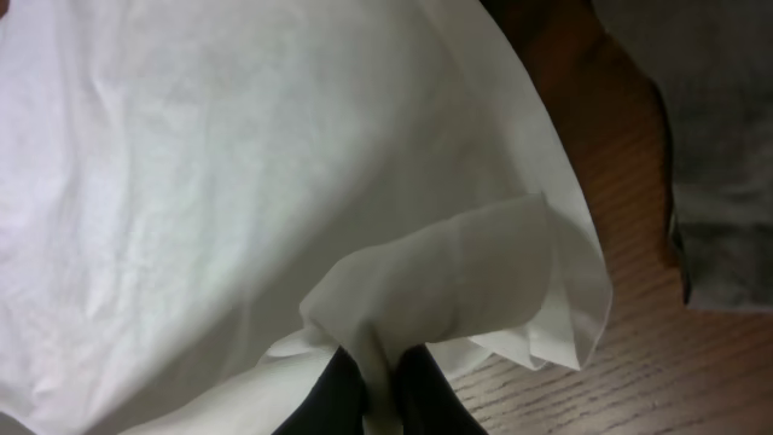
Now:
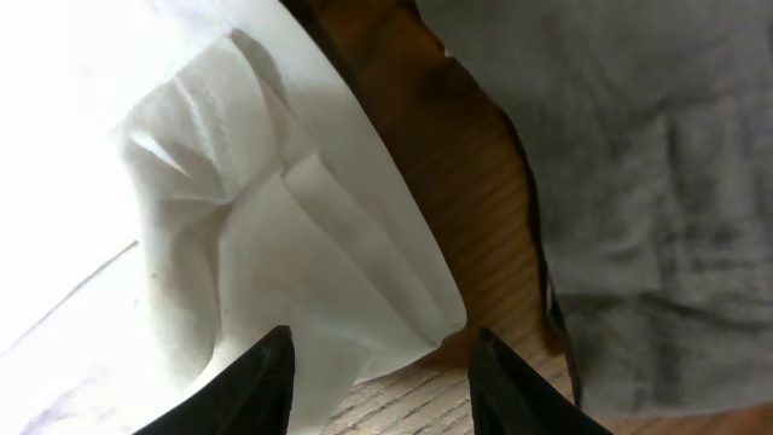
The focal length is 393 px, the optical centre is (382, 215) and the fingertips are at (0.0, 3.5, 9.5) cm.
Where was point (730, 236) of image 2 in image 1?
out of view
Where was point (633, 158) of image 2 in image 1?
[765, 124]
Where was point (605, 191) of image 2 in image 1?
[735, 147]
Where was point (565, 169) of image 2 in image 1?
[702, 128]
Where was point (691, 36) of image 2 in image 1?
out of view
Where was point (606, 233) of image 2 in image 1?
[730, 179]
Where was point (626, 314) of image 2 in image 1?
[738, 240]
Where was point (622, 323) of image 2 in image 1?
[734, 246]
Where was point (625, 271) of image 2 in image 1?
[743, 207]
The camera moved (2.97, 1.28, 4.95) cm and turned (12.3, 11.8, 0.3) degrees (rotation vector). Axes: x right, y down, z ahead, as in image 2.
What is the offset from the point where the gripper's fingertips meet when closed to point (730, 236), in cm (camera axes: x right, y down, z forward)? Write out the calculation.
In image 1: out of view, so can't triangulate
Estimated depth ≈ 8.8 cm
Right of the camera = (x - centre x) × depth / focal length = (730 - 382) × 8.8 / 393 = 7.8 cm
Down from the camera = (y - centre y) × depth / focal length = (236 - 215) × 8.8 / 393 = 0.5 cm
From the fingertips = (right, down, depth) - fingertips = (7.8, 0.5, 8.8) - (0.0, 3.5, 9.5) = (7.8, -3.0, -0.7) cm
If I closed now, would that point be between the fingertips? no
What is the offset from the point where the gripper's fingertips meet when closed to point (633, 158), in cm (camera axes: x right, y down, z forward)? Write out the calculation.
In image 1: (765, 124)
Lens distortion: small
Without the rotation = (765, 124) rotated by (-12.3, -11.8, -0.3) degrees = (625, 216)
Parallax in y = 216 - 158 = 58 px
Pixels from centre = 216 - 215 = 1 px
Depth = (focal length × move down - pixels from centre × move ahead) / parallax = (393 × 1.28 - 1 × 4.95) / 58 = (503.04 - 4.95) / 58 = 498.09 / 58 = 8.6 cm
Right of the camera = (x - centre x) × depth / focal length = (633 - 382) × 8.6 / 393 = 5.5 cm
Down from the camera = (y - centre y) × depth / focal length = (158 - 215) × 8.6 / 393 = -1.2 cm
From the fingertips = (right, down, depth) - fingertips = (5.5, -1.2, 8.6) - (0.0, 3.5, 9.5) = (5.5, -4.7, -0.9) cm
If I closed now, would that point be between the fingertips? no
